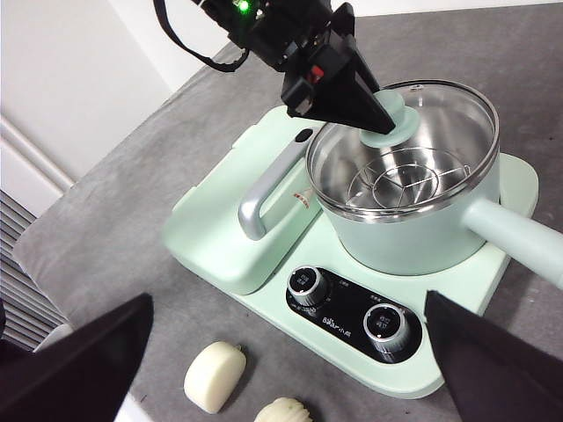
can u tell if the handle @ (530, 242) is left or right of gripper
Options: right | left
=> right
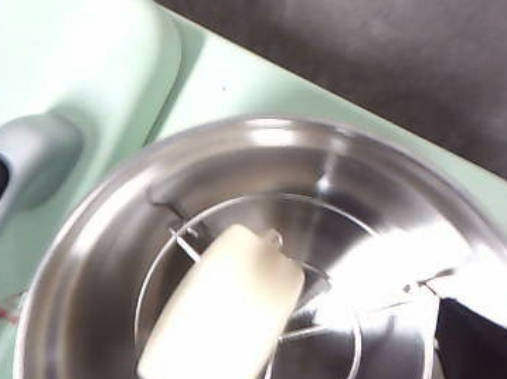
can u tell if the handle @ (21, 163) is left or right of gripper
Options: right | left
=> left
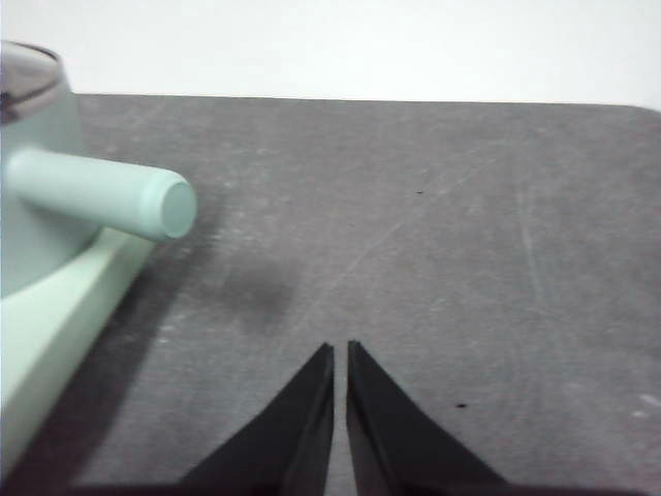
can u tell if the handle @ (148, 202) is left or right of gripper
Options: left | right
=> left
